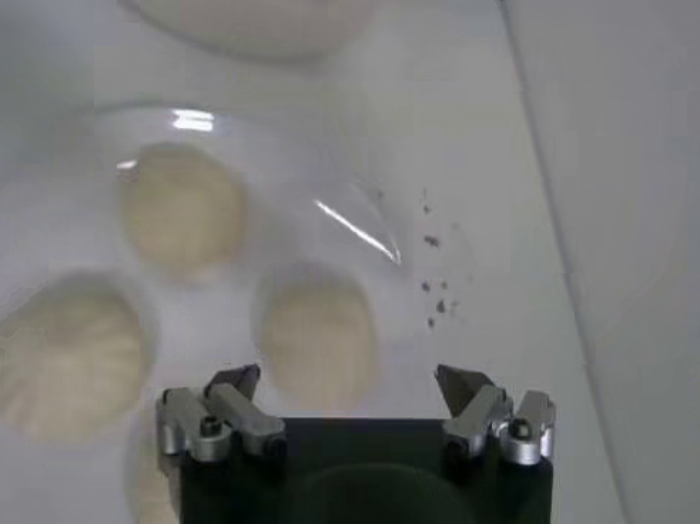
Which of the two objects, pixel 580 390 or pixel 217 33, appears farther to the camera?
pixel 580 390

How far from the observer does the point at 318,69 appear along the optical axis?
1.201 ft

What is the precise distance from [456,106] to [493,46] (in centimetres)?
8.4

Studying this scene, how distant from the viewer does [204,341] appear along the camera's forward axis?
0.951ft

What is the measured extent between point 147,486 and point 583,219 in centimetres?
40.5

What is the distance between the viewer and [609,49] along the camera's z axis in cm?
42.8

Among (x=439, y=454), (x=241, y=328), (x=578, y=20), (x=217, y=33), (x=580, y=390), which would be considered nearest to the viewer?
(x=439, y=454)

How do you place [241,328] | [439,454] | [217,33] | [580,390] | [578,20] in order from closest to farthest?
[439,454] → [241,328] → [217,33] → [580,390] → [578,20]

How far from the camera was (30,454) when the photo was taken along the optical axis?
24.3cm

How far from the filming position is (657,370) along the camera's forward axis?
1.243ft

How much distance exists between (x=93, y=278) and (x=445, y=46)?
0.345 meters

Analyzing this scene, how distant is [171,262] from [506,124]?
311mm

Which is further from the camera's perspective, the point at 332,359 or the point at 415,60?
the point at 415,60

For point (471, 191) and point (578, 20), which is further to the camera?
point (578, 20)

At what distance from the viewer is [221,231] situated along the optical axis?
307 mm

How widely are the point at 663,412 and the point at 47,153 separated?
1.552 ft

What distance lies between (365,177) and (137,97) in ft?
0.556

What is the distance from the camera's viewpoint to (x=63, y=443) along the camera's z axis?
250mm

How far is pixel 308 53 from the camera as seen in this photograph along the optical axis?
14.39 inches

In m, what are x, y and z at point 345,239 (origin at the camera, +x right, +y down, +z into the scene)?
(-0.004, -0.016, 0.338)

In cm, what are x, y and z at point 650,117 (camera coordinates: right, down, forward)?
(24.5, -11.8, 39.0)

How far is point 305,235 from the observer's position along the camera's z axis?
0.328 m

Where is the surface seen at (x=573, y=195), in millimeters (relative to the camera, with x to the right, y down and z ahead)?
(203, -60, 433)
